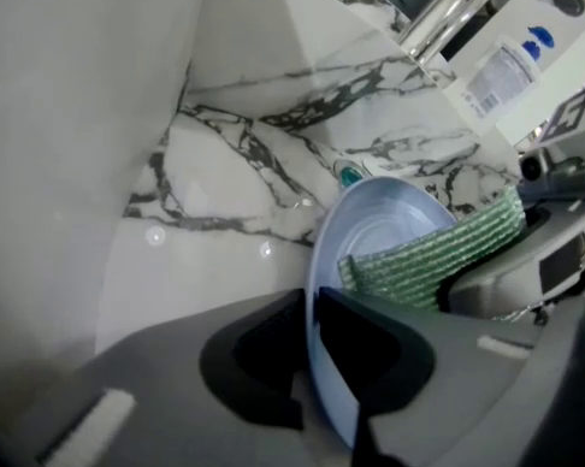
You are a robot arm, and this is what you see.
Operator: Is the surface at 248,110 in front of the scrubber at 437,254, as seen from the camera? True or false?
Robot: False.
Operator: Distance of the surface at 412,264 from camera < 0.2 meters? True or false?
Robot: True.
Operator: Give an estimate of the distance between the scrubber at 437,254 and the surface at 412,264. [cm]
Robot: 1.5 centimeters.
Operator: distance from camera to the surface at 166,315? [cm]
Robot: 8.4 centimeters.
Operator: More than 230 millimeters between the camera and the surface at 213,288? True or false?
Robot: False.
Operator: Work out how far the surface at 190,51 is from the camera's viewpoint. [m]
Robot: 0.090 meters.
